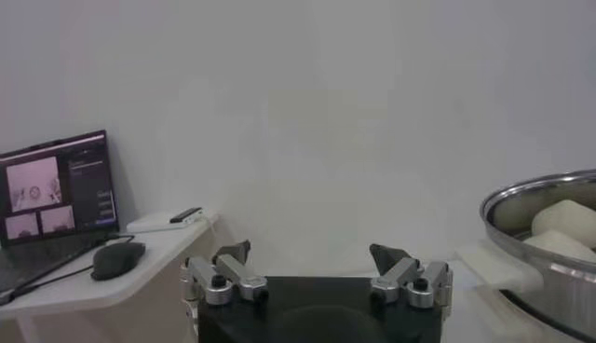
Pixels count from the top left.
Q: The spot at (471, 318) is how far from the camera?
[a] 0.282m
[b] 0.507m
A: [b] 0.507m
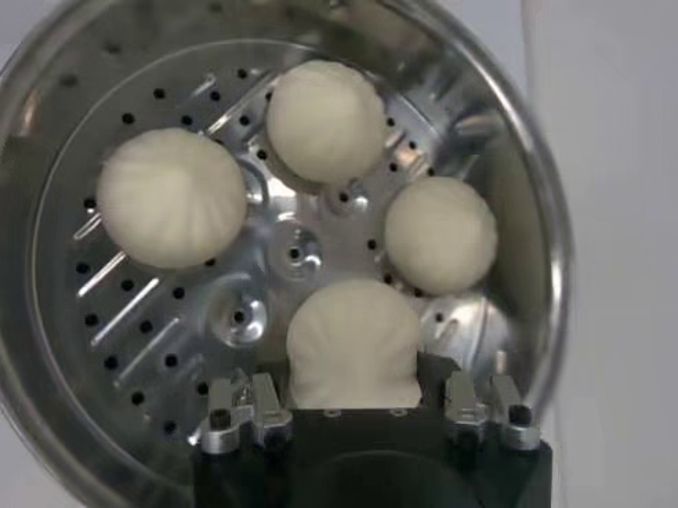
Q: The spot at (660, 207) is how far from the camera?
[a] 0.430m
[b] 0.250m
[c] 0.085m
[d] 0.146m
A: [a] 0.430m
